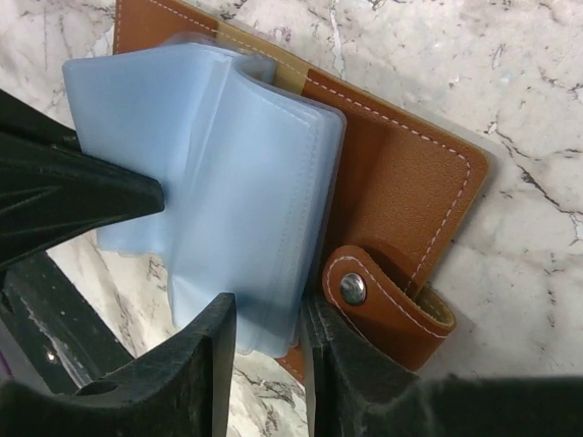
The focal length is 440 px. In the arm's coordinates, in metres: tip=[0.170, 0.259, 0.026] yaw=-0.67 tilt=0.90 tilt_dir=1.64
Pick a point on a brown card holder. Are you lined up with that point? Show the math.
Brown card holder: at (411, 170)
Spot straight below the gripper: (269, 301)
Offset right in the image ≈ 0.044 m
Offset up in the image ≈ 0.046 m
Image right, in the arm's axes = (cos(yaw), sin(yaw)) = (cos(-0.67), sin(-0.67)) = (0.784, -0.621)
Image up, in the arm's axes = (-sin(yaw), cos(yaw)) = (0.621, 0.784)
Move = offset right · image right + offset up · image up = 0.044 · (0.784, -0.621) + 0.046 · (0.621, 0.784) = (0.063, 0.009) m
Target = tip + move = (0.170, 0.259) + (0.063, 0.009) = (0.233, 0.268) m
Distance to move = √(0.063² + 0.009²) = 0.064 m
Lined up (within 0.02 m)? 0.064 ≥ 0.02, so no
